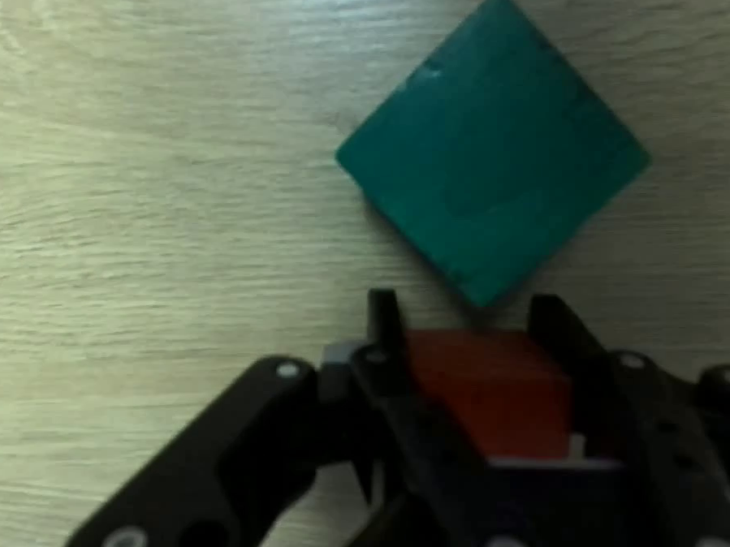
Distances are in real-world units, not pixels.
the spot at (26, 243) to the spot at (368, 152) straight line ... 132 millimeters.
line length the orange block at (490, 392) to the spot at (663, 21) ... 116 millimeters.
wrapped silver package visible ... 0.
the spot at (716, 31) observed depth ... 168 millimeters.
